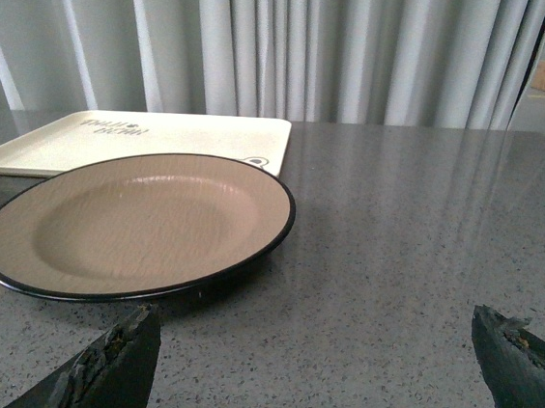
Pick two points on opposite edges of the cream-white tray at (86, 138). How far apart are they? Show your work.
Actual size ≈ 39.8 cm
Edge pixels: (3, 143), (286, 142)
Size in the image = √((286 − 3)² + (143 − 142)²) = 283 px
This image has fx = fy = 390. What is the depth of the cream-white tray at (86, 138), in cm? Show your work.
Distance from the camera = focal length × actual size ÷ size in the image = 390 × 39.8 ÷ 283 = 54.8 cm
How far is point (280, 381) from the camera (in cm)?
21.6
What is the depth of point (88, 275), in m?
0.27
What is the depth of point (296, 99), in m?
0.69
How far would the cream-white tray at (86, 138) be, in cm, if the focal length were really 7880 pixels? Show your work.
Distance from the camera = focal length × actual size ÷ size in the image = 7880 × 39.8 ÷ 283 = 1108.2 cm
